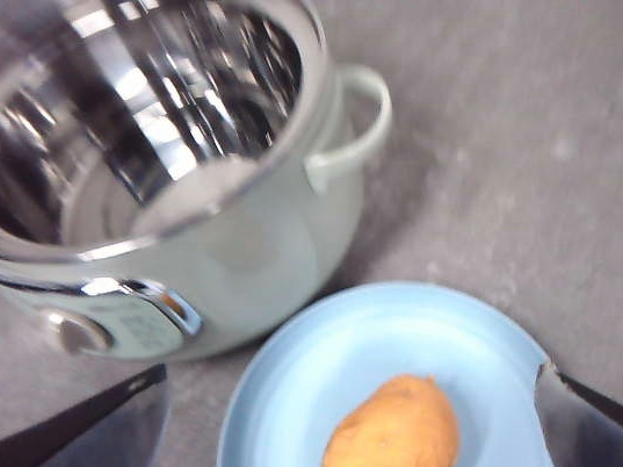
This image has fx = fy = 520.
Query: To focus on the potato instead of the steamer, should a photographer set the lens farther or nearer?
Result: nearer
Query: To move the steamer onto the spot of the potato by the shortest path, which way does it go in the image, left or right?
Result: right
Query: Starting your eye at the potato in the image and moving it to the steamer, does your gaze move right or left?
Result: left
